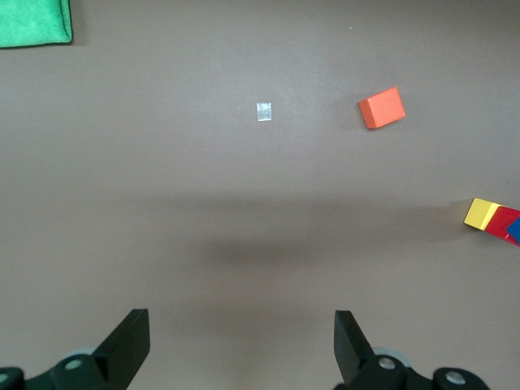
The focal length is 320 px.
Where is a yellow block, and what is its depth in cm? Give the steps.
Position in the image: (481, 213)
Endpoints: (475, 228), (488, 200)
Size in the image = sqrt((488 - 475)^2 + (228 - 200)^2) = 31 px
Actual size: about 5.1 cm
Depth = focal length * actual size / size in the image = 320 * 5.1 / 31 = 52.6 cm
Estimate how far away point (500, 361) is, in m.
0.627
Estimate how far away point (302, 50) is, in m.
0.521
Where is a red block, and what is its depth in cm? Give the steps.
Position in the image: (382, 109)
Endpoints: (376, 94), (388, 123)
Size in the image = sqrt((388 - 376)^2 + (123 - 94)^2) = 31 px
Actual size: about 4.8 cm
Depth = focal length * actual size / size in the image = 320 * 4.8 / 31 = 49.5 cm
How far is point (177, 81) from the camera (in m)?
0.529
